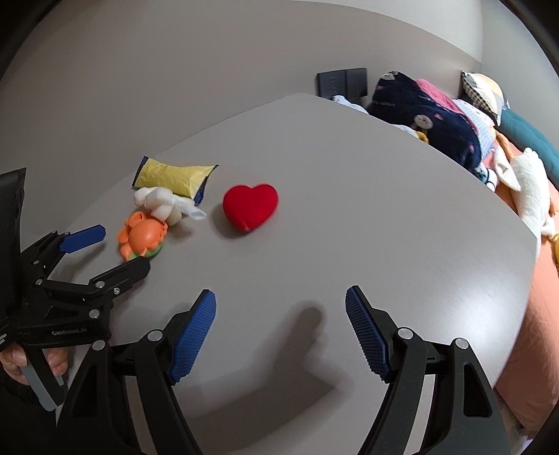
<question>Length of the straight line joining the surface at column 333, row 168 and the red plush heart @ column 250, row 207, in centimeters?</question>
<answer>10 centimeters</answer>
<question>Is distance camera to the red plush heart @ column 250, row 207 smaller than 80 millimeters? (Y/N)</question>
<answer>N</answer>
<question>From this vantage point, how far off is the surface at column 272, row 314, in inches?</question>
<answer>5 inches</answer>
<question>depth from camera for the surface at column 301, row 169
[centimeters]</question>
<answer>22 centimeters</answer>
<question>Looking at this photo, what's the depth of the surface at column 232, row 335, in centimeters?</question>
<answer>13 centimeters</answer>
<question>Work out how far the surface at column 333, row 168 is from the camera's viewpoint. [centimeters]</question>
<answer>22 centimeters</answer>
